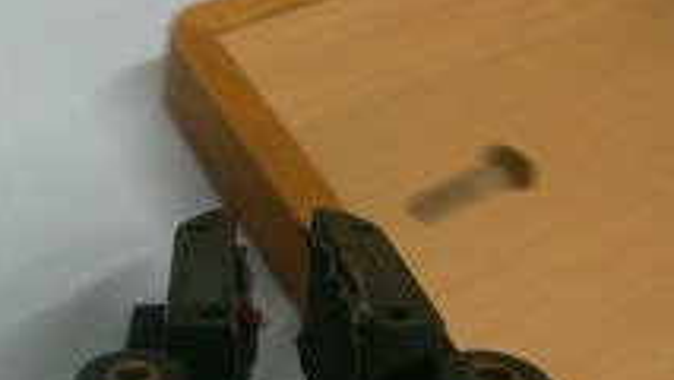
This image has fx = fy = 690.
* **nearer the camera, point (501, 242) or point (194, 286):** Point (194, 286)
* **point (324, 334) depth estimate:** 9 cm
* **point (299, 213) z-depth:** 10 cm
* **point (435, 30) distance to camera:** 16 cm
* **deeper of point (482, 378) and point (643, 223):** Point (643, 223)
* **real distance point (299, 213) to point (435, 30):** 7 cm
